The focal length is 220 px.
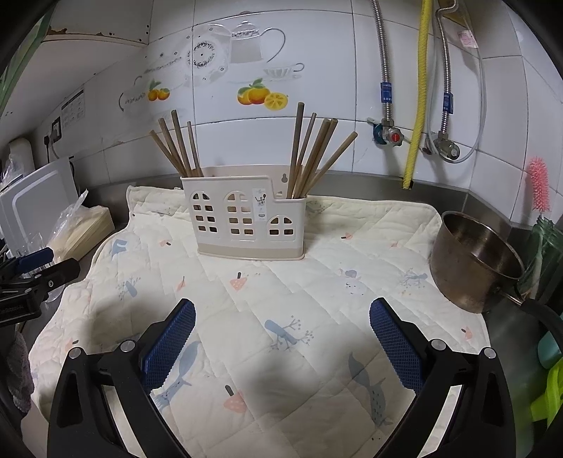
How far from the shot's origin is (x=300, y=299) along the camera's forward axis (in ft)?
0.93

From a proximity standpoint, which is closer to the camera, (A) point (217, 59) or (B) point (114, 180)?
(A) point (217, 59)

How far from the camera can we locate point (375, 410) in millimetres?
145

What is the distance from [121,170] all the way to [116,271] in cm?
31.6

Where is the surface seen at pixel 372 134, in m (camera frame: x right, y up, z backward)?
(0.182, 0.209, -0.368)

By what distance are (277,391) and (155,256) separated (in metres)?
0.33

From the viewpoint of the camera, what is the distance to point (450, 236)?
0.778ft

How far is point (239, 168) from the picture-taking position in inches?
13.44

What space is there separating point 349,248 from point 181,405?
353mm

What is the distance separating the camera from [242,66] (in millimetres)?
319

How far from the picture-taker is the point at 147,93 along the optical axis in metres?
0.35

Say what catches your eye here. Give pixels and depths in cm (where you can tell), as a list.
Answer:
- larger group (313, 152): 23.0 cm
- steel pot (475, 261)
- cream utensil holder (246, 222): 32.6 cm
- quilted mat (317, 282): 31.1 cm

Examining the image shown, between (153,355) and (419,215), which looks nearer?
(153,355)

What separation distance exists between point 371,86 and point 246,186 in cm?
31.4

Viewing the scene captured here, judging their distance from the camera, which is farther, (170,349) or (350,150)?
(350,150)

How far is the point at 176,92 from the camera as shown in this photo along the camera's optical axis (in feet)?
1.15

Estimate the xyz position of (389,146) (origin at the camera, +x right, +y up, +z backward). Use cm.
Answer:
(22.2, 19.1, -37.4)

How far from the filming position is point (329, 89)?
0.33 meters
